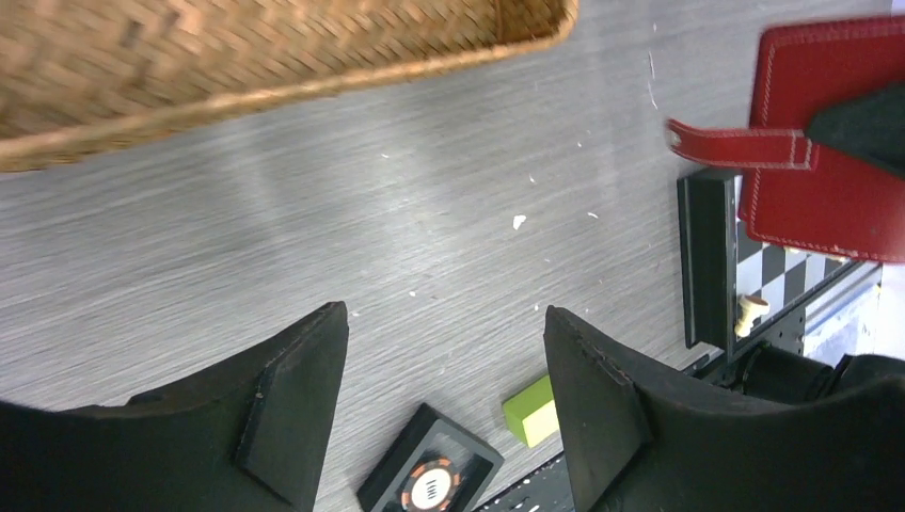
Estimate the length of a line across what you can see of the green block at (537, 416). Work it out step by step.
Actual size ~ 3.3 cm
Edge pixels: (522, 392), (549, 434)
Size in pixels = sqrt((549 - 522)**2 + (434 - 392)**2) = 50 px
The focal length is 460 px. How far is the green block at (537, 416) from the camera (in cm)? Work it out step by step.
Depth = focal length * actual size / size in pixels = 460 * 3.3 / 50 = 30.4 cm
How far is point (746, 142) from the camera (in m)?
0.232
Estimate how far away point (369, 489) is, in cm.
27.1
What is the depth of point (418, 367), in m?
0.279
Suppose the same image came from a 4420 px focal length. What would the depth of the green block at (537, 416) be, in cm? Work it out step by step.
Depth = focal length * actual size / size in pixels = 4420 * 3.3 / 50 = 291.7 cm
